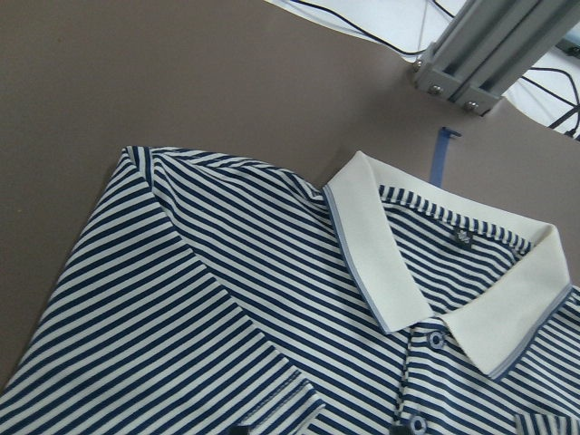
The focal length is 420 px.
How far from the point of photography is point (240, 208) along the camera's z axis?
25.7 centimetres

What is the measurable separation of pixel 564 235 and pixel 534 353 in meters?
0.106

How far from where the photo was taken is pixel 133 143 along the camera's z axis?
0.261 metres

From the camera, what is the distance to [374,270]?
258 millimetres

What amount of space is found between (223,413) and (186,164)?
0.460 ft

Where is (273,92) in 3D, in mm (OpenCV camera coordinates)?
(-12, -92, 306)

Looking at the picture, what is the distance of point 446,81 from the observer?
0.330m

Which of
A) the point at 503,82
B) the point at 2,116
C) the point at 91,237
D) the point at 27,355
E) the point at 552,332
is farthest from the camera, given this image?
the point at 503,82

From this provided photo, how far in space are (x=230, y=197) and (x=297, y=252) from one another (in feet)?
0.174

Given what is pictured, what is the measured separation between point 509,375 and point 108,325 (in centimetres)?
23.6

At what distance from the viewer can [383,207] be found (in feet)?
0.939

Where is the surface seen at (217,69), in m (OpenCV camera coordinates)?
(-0.052, -0.108, 0.301)

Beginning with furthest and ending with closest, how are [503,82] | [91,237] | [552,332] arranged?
[503,82]
[552,332]
[91,237]

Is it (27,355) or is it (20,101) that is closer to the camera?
(27,355)

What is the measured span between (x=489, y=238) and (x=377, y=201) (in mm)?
89

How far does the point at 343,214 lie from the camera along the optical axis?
26.4 centimetres

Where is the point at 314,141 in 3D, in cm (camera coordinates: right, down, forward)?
(1.7, -5.5, 29.8)

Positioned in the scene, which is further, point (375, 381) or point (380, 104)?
point (380, 104)

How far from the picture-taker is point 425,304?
0.854ft

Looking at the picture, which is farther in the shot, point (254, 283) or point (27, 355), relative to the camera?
point (254, 283)

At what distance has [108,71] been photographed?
0.276 m

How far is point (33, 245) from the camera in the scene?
0.221 meters

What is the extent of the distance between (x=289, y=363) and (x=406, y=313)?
0.078 m
